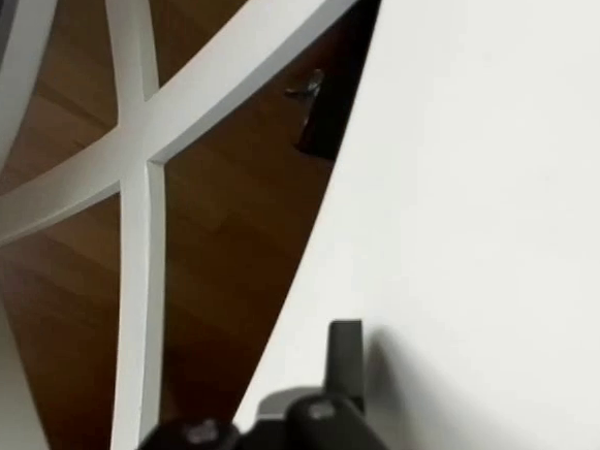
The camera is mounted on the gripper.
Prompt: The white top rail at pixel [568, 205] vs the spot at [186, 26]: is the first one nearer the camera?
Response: Yes.

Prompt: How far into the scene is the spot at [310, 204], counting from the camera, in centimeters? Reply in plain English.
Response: The z-distance from the camera to the spot at [310, 204] is 116.7 centimeters.

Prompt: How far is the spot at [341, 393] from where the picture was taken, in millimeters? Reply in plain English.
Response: The spot at [341, 393] appears at a camera distance of 129 millimeters.

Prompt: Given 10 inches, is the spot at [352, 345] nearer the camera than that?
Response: Yes.

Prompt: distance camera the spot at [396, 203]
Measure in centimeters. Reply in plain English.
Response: The estimated depth of the spot at [396, 203] from the camera is 16.3 centimeters.

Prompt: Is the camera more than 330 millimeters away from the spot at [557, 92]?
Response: No.

